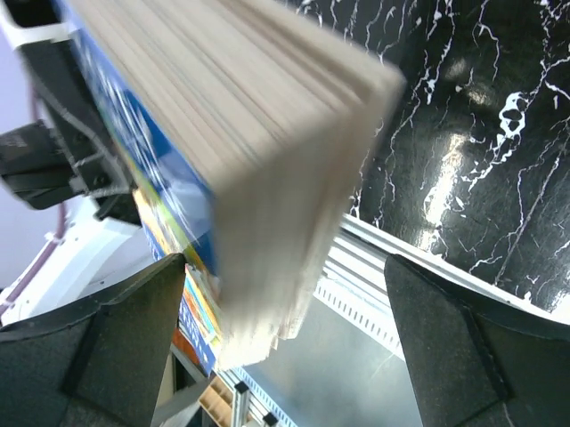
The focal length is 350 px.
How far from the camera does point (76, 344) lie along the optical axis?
0.07 metres

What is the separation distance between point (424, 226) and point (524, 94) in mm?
177

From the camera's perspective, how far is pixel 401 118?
0.43 meters

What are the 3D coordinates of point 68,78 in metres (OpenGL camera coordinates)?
(-0.140, 0.088, -0.219)

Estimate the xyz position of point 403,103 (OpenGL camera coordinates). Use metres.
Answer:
(0.140, 0.139, -0.425)

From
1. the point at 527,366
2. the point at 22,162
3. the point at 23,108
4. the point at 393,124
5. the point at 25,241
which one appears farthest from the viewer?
the point at 25,241

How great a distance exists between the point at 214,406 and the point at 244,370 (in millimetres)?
1609

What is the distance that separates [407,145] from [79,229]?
39.1 cm

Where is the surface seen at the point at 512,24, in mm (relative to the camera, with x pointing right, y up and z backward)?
(216, 186, -331)

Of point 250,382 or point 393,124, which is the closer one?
point 393,124

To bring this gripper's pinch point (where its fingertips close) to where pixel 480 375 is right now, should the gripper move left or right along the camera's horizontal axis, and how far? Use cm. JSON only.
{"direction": "right", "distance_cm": 4.5}

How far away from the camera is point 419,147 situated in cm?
42.3

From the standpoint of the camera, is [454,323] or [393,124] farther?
[393,124]

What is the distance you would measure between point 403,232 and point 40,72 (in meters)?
0.41

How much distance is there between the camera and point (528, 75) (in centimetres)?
33.1

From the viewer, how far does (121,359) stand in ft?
0.31

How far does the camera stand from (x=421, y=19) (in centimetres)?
38.8

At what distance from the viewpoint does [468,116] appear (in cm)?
37.7

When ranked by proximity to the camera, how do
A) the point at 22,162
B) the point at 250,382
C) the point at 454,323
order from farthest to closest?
the point at 250,382 → the point at 22,162 → the point at 454,323

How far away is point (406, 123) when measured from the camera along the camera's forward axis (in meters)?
0.43

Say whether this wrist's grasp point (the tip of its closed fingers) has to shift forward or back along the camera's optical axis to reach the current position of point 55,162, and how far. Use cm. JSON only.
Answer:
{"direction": "forward", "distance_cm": 14.5}

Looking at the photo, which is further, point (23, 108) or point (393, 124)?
point (23, 108)

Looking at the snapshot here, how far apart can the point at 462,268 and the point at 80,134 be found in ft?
1.35

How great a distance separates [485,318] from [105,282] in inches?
19.67

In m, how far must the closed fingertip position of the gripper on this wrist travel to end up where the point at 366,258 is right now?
0.39

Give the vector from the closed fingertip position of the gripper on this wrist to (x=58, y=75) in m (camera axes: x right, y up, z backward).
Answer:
(-0.144, 0.110, -0.069)

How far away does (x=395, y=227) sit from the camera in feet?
1.54
